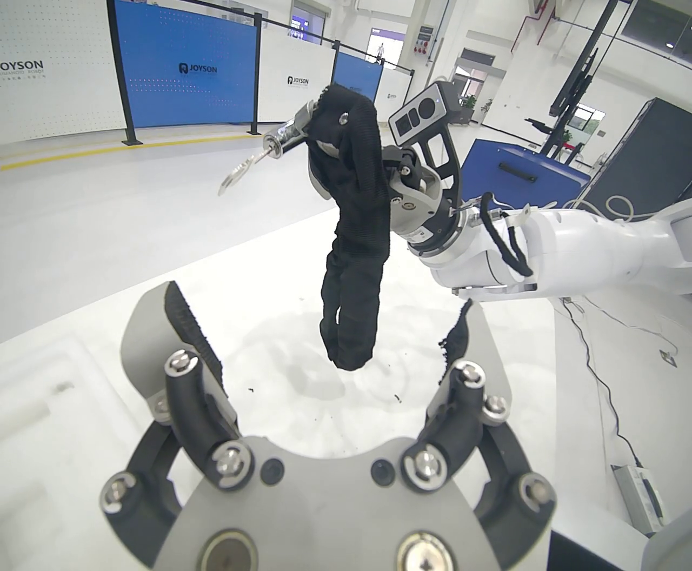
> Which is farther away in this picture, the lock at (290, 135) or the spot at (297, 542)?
The lock at (290, 135) is the more distant one.
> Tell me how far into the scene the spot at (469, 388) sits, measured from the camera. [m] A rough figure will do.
Close to 0.08 meters.
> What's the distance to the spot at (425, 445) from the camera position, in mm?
It's about 62 millimeters away.
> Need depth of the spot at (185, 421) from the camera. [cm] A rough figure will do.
That's 7 centimeters.
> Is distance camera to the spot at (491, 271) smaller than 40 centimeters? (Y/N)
Y
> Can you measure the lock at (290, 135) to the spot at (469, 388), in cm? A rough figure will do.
Estimated: 19 centimeters.
